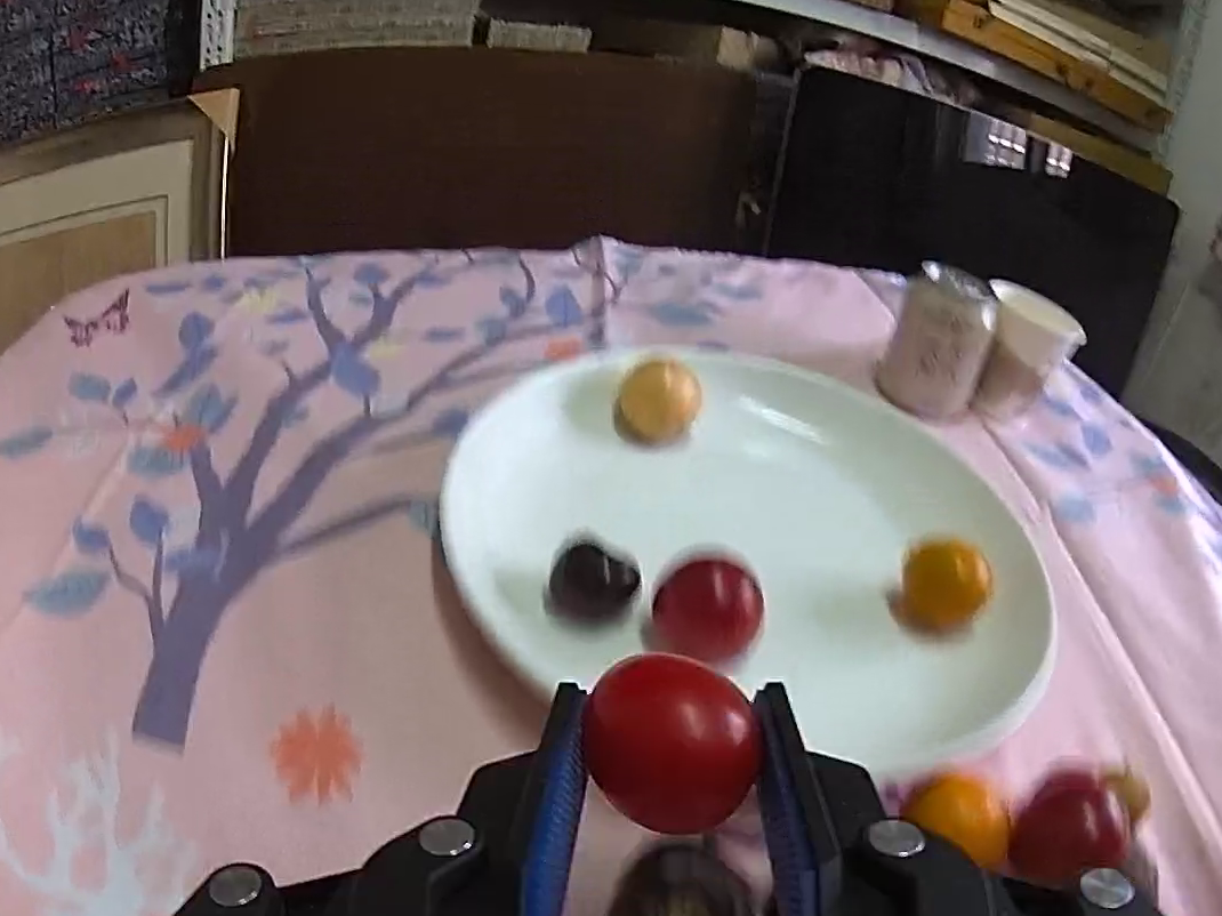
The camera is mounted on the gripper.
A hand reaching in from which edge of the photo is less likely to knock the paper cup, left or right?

Left

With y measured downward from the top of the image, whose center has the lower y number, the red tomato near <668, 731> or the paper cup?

The paper cup

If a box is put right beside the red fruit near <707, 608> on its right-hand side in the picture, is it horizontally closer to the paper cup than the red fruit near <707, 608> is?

Yes

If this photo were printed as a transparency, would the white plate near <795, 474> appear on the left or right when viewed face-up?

Right

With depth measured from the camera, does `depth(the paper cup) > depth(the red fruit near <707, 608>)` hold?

Yes

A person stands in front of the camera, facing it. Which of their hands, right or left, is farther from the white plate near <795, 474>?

Right

